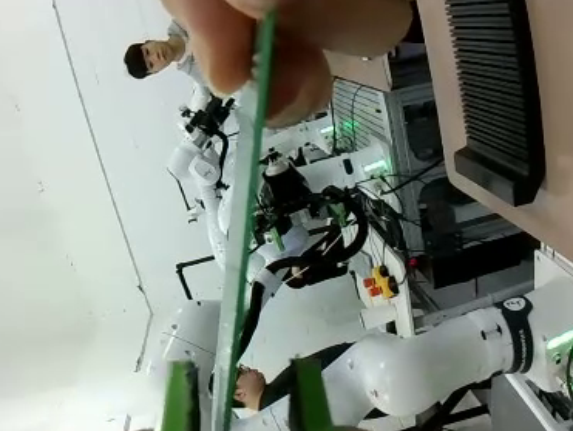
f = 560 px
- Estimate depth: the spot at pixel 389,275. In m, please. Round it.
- 2.2 meters
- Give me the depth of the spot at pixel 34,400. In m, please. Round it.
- 4.4 meters
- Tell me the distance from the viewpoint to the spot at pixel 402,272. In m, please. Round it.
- 2.0 meters
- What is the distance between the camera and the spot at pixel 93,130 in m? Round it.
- 4.9 meters
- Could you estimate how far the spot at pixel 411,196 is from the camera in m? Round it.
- 1.9 meters
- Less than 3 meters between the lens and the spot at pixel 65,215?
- no
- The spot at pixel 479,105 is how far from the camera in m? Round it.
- 0.7 meters
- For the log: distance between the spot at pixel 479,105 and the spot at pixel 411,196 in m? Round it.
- 1.2 meters
